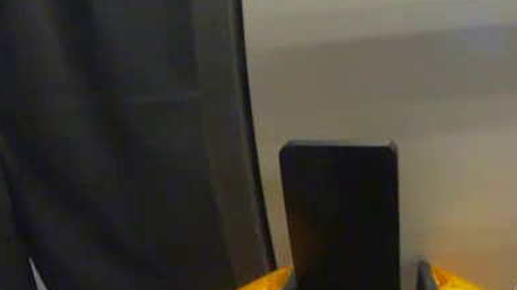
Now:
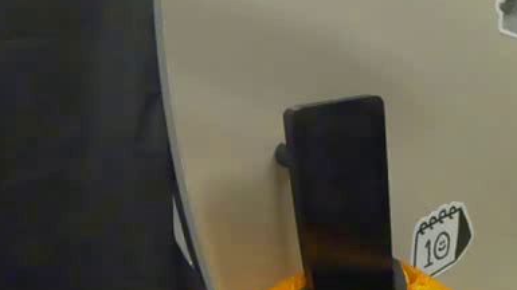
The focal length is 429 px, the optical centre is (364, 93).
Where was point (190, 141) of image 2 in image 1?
moved
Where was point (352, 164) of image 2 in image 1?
moved
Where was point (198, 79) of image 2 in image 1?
moved
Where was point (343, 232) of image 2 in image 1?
moved
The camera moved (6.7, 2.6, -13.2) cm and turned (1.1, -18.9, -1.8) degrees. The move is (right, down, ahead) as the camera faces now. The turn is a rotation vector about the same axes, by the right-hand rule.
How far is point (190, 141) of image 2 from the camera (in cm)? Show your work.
In image 1: it moved, so can't triangulate
Depth ≈ 12.3 cm
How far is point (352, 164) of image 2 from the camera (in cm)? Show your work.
In image 1: it moved, so can't triangulate
Depth ≈ 12.2 cm
